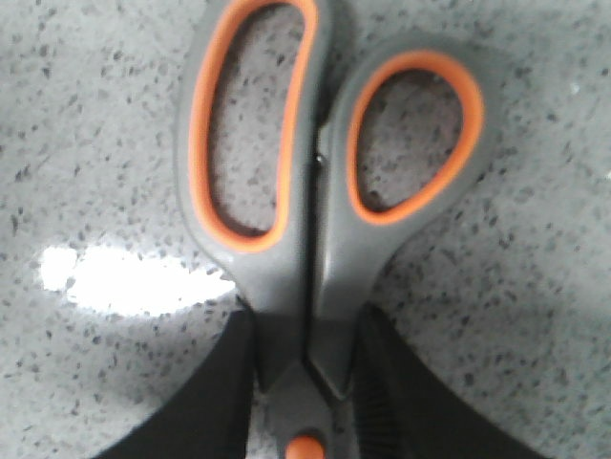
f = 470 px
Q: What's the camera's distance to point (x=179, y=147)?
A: approximately 117 millimetres
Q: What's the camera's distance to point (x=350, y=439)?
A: approximately 129 millimetres
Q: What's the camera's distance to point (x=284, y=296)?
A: approximately 108 millimetres
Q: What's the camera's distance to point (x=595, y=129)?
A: approximately 126 millimetres
